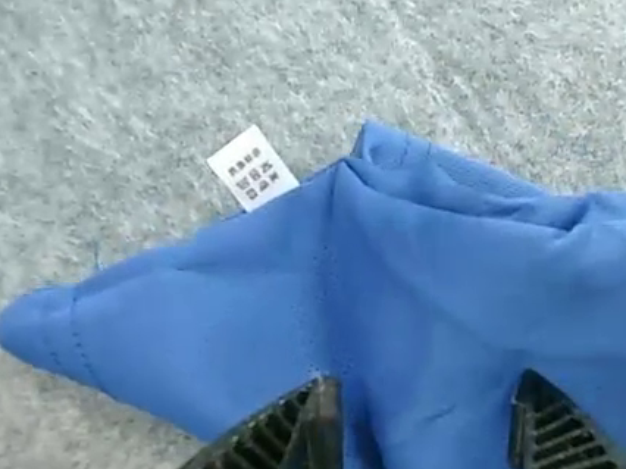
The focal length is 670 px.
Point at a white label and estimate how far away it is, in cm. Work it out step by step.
Pixel: (254, 168)
Edges: (229, 189), (276, 154)
Apparent size = √((276 - 229)² + (189 - 154)²) = 59 px
True size ≈ 1.5 cm
Distance = focal length × true size / apparent size = 670 × 1.5 / 59 = 17.0 cm
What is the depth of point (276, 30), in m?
0.173
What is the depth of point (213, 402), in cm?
14.4
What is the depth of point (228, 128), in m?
0.168
